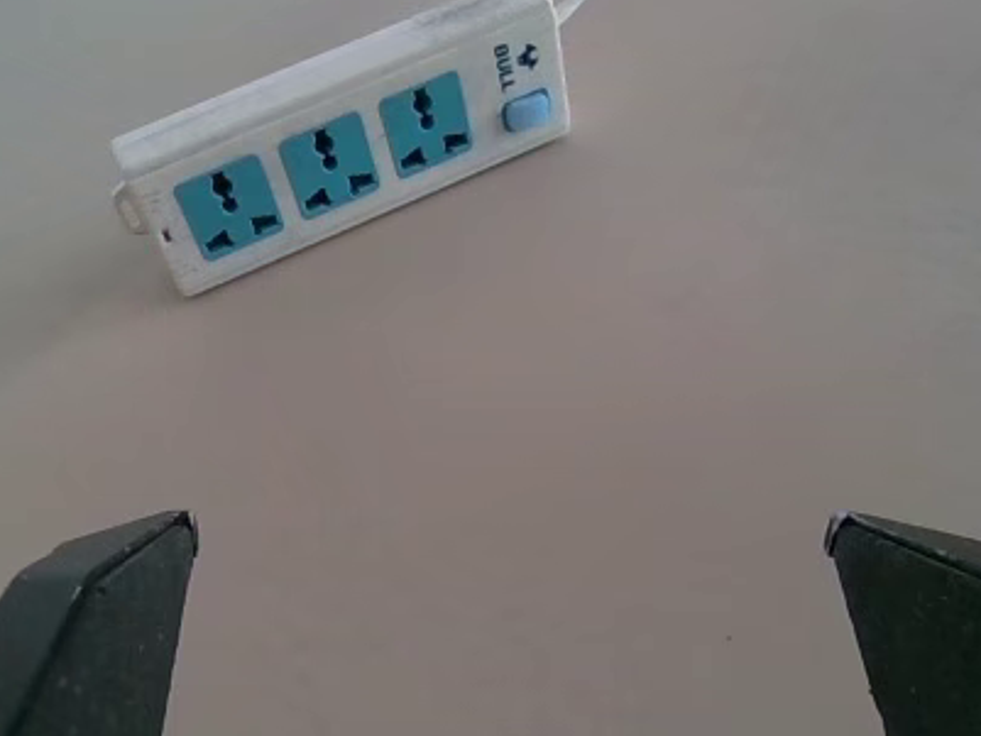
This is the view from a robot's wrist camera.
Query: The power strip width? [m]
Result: Close to 0.061 m.
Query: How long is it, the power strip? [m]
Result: 0.173 m, roughly.
